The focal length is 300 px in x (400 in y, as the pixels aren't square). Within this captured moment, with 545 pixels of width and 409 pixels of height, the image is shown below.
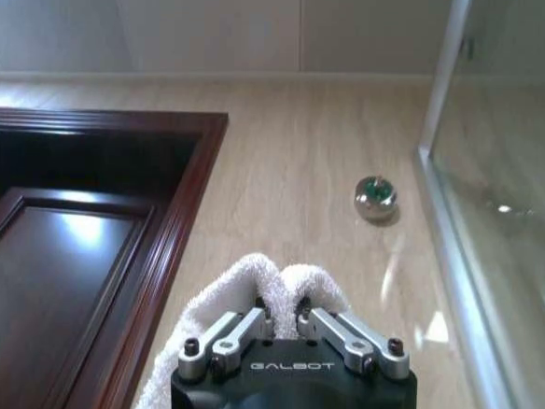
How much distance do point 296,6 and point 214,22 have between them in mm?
276

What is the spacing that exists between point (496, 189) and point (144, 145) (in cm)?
86.4

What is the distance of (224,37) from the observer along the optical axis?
102.7 centimetres

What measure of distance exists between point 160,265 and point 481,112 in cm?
63.9

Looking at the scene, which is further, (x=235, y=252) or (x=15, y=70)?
(x=15, y=70)

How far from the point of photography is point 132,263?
755 millimetres

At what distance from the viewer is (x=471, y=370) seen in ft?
1.421

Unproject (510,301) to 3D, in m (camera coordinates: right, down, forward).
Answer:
(0.348, 0.106, 0.447)

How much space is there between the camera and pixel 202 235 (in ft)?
2.132

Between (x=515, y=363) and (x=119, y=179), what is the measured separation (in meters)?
0.990

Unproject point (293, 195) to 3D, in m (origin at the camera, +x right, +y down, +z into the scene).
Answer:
(0.048, -0.015, 0.710)

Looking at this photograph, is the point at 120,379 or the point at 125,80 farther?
the point at 125,80

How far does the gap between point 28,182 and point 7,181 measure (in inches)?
2.77

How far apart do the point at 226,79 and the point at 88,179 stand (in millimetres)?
521

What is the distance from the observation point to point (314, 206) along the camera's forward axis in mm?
682

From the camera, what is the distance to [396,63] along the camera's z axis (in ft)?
3.230

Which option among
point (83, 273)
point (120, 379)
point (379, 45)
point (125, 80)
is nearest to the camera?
point (120, 379)

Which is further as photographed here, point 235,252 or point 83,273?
point 83,273

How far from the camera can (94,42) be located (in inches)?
43.30

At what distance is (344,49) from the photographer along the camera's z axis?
98.7cm

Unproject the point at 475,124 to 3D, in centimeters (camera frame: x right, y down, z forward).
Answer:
(37.8, -11.1, 57.1)

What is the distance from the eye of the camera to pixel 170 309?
1.784ft

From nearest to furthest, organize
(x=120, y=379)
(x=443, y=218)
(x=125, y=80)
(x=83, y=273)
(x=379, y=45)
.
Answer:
(x=120, y=379) → (x=443, y=218) → (x=83, y=273) → (x=379, y=45) → (x=125, y=80)
